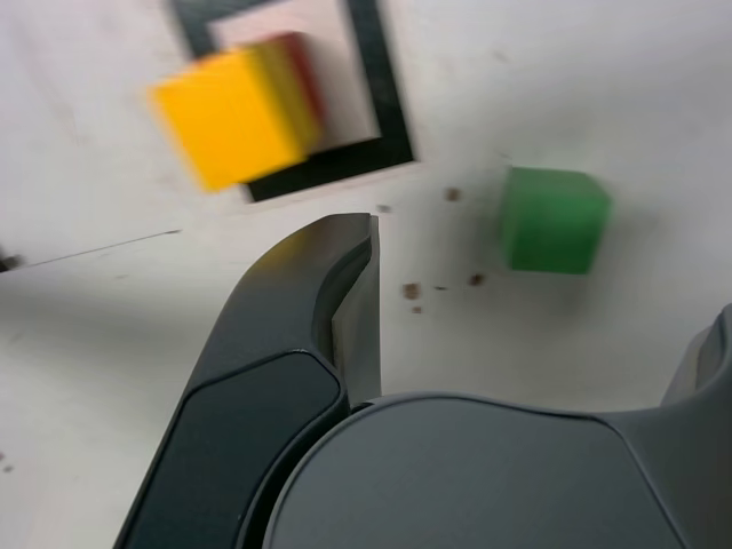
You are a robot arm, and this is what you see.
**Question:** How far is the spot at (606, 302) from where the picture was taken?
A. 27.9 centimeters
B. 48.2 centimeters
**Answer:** A

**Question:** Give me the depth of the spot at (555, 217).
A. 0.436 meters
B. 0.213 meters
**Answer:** B

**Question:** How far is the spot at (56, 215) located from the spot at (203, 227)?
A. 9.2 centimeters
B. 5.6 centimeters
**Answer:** A

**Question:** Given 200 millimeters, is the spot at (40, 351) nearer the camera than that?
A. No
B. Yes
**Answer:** A

